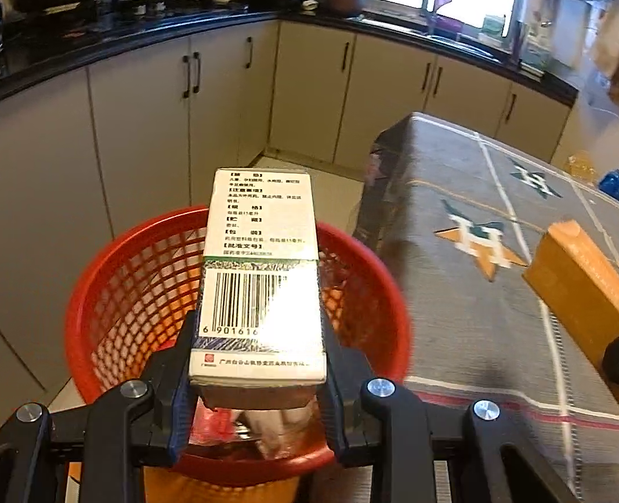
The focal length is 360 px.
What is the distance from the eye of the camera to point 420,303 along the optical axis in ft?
0.77

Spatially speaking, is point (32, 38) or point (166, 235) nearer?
point (166, 235)

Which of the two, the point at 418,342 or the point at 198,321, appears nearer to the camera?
the point at 198,321

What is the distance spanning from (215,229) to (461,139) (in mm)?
529

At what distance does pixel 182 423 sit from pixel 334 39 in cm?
163.4

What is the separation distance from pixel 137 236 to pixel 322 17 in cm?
152.3

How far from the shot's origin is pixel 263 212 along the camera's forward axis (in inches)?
4.46

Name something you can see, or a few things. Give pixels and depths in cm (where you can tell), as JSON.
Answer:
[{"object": "red mesh basket", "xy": [121, 306]}, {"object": "white medicine box", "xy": [260, 283], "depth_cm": 9.8}]

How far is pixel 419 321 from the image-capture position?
222 mm

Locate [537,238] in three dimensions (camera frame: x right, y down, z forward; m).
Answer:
(0.261, -0.009, 0.344)

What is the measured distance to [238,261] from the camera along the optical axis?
101mm

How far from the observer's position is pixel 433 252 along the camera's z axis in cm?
28.1

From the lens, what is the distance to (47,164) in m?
0.51

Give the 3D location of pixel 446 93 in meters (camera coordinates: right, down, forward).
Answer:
(0.635, -0.680, 1.394)

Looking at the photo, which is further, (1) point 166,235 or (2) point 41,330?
(2) point 41,330

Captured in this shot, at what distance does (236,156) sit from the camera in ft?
4.79

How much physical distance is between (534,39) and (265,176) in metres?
2.11

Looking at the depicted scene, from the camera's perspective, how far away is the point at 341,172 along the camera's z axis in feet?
5.84
